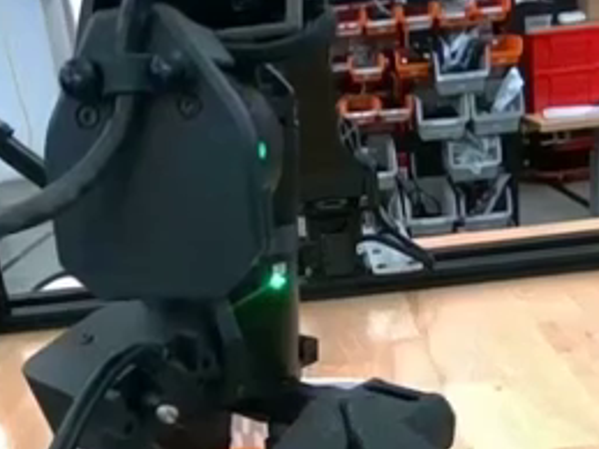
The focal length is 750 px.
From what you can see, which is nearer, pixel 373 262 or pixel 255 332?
pixel 255 332

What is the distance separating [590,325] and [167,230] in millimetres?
485

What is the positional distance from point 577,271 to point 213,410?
1.802ft

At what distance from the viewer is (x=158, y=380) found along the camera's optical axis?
0.789 ft

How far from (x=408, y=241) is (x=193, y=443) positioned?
464 mm

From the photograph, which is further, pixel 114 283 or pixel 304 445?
pixel 114 283

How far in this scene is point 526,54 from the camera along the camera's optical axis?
2147mm

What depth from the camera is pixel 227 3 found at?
0.249m

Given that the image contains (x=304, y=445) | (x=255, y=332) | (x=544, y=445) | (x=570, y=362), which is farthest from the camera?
(x=570, y=362)

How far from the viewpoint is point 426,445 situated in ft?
0.280

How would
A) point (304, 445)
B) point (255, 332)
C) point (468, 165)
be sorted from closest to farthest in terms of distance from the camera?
point (304, 445), point (255, 332), point (468, 165)

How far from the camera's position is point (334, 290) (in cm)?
72.1

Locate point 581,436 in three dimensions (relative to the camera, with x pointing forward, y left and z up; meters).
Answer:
(0.439, -0.166, -0.125)

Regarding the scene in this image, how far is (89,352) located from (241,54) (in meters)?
0.108

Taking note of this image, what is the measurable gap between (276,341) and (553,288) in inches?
18.98

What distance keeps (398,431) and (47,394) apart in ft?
0.583

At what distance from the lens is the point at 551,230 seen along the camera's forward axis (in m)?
0.798

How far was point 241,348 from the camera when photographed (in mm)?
259

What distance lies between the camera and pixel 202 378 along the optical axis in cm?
25.2

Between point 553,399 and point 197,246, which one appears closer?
point 197,246

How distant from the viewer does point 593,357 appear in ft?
1.775

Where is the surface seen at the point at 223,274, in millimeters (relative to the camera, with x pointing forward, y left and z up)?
(201, 21, -14)

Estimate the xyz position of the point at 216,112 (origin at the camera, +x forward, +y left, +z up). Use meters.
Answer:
(0.194, 0.022, 0.028)
